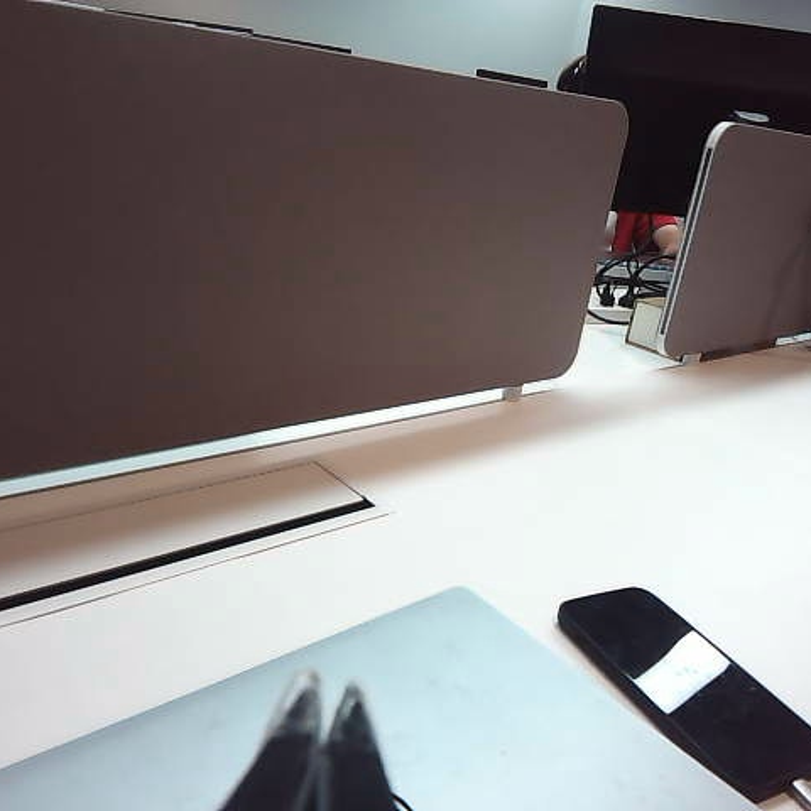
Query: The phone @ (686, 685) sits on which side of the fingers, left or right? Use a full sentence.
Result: In this image, the phone @ (686, 685) sits on the gripper's right.
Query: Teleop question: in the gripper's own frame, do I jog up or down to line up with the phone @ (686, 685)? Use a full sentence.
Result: For pointing at the phone @ (686, 685), the required vertical shift in the gripper's frame is down.
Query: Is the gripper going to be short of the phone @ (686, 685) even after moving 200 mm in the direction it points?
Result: yes
